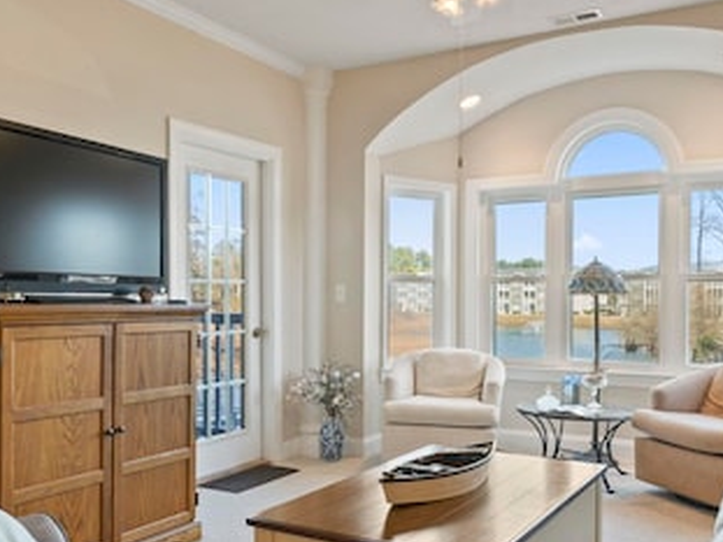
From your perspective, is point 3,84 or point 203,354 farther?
point 203,354

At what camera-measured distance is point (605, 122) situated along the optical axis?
17.7ft

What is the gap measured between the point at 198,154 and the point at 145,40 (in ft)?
2.45

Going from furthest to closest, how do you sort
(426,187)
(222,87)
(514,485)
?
1. (426,187)
2. (222,87)
3. (514,485)

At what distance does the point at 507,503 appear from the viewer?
2409 millimetres

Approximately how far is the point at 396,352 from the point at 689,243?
239cm

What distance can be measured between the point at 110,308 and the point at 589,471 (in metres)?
2.09

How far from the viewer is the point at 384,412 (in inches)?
193

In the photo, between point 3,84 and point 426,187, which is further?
point 426,187

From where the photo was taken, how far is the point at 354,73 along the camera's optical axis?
5.37 metres

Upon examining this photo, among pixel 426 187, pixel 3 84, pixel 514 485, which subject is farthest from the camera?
pixel 426 187

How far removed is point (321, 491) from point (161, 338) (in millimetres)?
1216

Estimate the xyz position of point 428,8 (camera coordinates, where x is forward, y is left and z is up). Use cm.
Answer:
(423, -40, 151)

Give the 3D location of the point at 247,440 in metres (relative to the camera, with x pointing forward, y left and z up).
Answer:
(4.98, 0.78, -1.18)

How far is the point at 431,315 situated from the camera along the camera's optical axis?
19.6 ft

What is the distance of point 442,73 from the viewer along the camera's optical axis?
5.02m

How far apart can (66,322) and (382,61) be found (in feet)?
10.3

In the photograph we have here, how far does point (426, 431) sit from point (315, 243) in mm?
1622

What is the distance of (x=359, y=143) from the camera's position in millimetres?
5338

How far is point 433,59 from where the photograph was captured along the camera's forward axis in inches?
199

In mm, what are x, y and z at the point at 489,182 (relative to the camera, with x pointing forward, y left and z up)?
(5863, -1051, 711)

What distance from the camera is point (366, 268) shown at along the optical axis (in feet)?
17.5

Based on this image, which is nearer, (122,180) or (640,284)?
(122,180)
